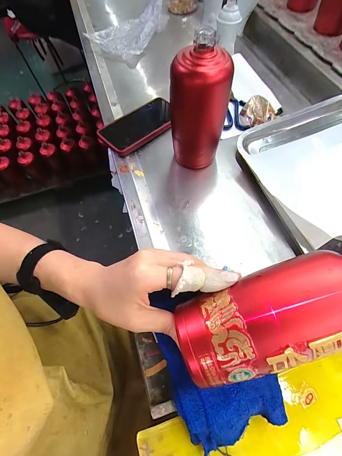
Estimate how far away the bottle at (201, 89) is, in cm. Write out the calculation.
Edge pixels: (201, 26), (201, 168)
Real size ≈ 21.6 cm
Apparent size = 168 − 26 = 142 px
Focal length ≈ 240 px
Depth = focal length × real size / apparent size = 240 × 21.6 / 142 = 36.5 cm
